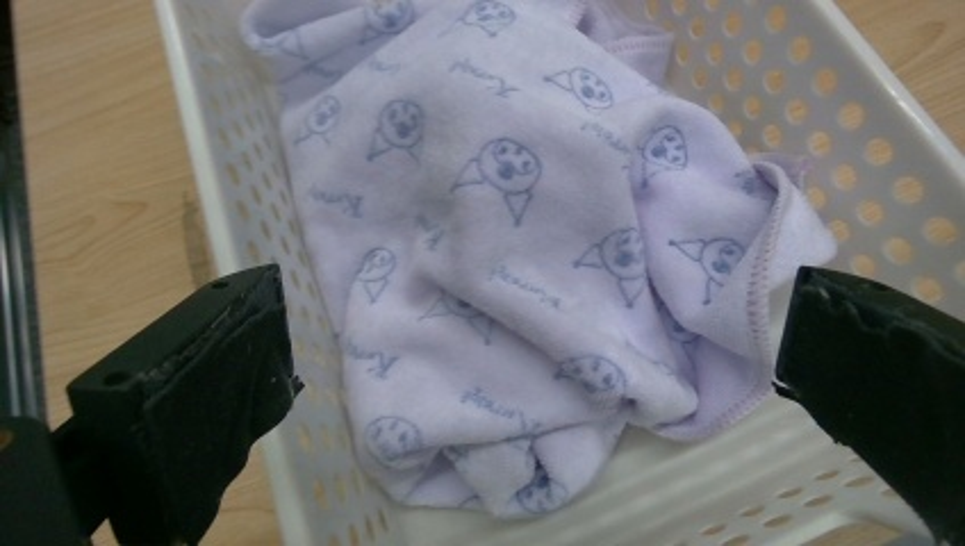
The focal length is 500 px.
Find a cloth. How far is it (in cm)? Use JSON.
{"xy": [554, 235], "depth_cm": 16.8}
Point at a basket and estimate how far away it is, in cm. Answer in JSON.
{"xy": [774, 62], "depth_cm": 18.4}
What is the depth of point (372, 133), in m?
0.191
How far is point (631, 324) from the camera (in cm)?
17.7
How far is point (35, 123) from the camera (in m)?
0.257
